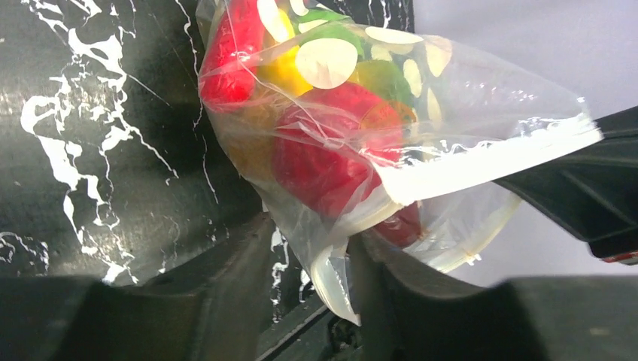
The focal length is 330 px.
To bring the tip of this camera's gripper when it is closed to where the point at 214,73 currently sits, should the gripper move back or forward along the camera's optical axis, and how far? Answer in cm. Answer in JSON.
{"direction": "forward", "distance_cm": 2.2}

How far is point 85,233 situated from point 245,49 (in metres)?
0.142

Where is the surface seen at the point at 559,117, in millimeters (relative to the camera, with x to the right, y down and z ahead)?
(94, -25, 122)

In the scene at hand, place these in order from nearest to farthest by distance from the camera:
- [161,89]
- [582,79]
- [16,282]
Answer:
[16,282] < [161,89] < [582,79]

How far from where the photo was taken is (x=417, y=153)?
0.111 meters

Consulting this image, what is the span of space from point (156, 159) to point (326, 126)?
5.56 inches

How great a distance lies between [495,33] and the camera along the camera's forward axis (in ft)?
1.721

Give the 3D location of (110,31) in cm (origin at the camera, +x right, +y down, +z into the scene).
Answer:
(-12.4, -9.3, 19.7)

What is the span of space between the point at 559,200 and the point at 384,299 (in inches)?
6.26

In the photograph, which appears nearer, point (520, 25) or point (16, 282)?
point (16, 282)

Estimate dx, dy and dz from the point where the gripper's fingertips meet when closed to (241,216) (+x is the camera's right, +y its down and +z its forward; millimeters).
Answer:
(-58, 10, 128)

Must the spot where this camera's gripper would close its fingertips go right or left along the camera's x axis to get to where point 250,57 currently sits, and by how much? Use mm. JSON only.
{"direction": "left", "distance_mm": 31}

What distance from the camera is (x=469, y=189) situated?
204mm

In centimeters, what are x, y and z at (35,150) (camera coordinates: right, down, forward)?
(-14.7, -1.8, 17.1)

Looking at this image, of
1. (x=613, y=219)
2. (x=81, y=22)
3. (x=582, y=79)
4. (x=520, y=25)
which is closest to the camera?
(x=613, y=219)

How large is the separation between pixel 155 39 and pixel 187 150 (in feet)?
0.254

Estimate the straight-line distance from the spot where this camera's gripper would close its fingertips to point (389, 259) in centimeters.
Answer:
6.2

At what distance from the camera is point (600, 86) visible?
0.460 meters

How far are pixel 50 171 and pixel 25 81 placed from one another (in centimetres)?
4.8

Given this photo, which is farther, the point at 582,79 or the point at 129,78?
the point at 582,79

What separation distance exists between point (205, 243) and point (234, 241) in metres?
0.155

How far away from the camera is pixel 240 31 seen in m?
0.182

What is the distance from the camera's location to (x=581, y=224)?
0.175 m

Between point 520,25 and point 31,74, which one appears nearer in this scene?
point 31,74

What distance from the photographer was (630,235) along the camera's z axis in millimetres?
162

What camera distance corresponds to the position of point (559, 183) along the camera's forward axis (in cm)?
16.2

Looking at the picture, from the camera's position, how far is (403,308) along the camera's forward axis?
5.1cm
